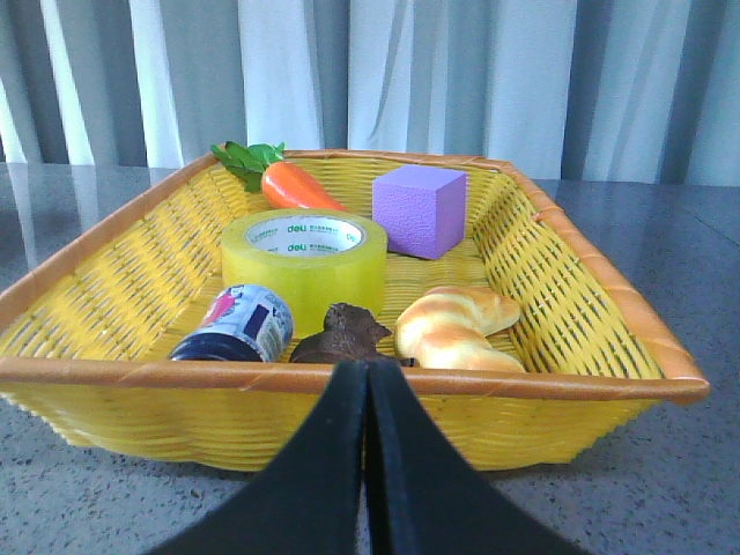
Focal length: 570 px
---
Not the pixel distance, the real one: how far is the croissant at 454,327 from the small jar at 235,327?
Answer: around 11.3 cm
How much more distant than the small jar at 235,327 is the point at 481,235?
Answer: around 23.0 cm
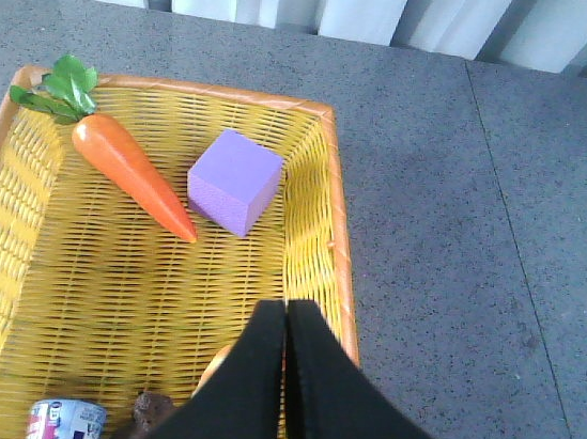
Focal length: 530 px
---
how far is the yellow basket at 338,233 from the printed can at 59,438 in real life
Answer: around 24.5 cm
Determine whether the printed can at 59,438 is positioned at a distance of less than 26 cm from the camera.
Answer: no
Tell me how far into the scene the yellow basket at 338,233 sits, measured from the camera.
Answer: around 43.6 cm
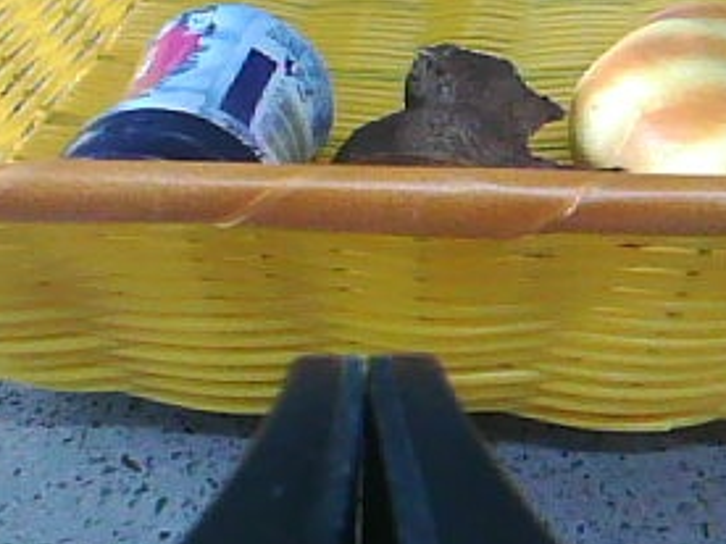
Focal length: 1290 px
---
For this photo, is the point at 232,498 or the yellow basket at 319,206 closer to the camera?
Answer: the point at 232,498
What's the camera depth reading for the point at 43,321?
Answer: around 23.7 cm
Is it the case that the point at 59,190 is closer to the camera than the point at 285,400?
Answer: no
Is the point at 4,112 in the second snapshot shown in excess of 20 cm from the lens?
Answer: yes
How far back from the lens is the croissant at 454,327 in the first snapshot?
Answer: around 30.1 cm
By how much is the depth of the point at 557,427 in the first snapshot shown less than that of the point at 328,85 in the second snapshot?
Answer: 38.7 cm
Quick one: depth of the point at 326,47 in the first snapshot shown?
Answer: around 70.7 cm
